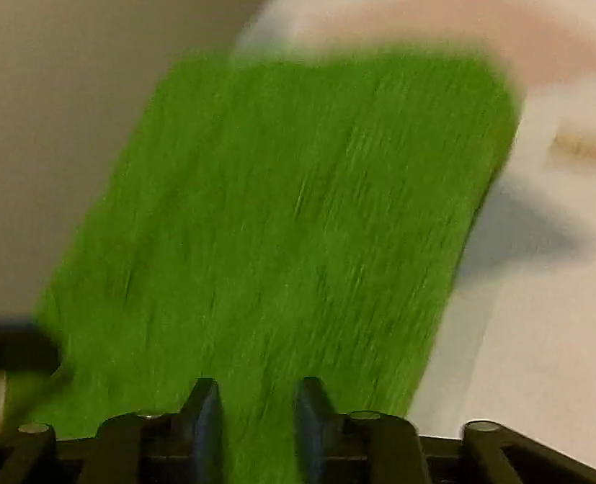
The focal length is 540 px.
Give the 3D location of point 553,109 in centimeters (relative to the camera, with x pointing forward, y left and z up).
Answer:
(26.7, -14.1, 7.4)

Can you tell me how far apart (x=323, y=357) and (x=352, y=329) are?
0.015m

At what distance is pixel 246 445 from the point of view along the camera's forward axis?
0.168m

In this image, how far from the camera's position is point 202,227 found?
250 mm

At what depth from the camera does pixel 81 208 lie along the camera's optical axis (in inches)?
50.56

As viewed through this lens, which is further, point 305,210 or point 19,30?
point 19,30

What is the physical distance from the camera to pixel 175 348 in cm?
21.6

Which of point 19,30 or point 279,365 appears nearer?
point 279,365

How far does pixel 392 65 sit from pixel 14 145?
1083 mm

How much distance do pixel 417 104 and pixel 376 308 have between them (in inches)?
4.13

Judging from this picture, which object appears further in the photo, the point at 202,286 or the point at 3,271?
the point at 3,271

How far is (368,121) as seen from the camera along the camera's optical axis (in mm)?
246

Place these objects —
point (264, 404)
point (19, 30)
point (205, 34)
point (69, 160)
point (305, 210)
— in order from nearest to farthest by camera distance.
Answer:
point (264, 404)
point (305, 210)
point (19, 30)
point (69, 160)
point (205, 34)

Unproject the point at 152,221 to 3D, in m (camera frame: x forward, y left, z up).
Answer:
(0.266, 0.074, 0.011)

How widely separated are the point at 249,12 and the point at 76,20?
2.184 ft

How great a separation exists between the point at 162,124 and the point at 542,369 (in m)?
0.245

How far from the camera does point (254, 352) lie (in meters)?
0.200

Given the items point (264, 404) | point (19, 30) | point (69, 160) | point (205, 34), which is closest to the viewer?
point (264, 404)

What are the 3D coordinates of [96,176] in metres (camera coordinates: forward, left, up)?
(1.305, 0.512, 0.171)

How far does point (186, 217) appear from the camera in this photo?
257mm

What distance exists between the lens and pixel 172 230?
257mm

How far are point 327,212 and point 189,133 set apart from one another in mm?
112

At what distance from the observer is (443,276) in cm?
20.2
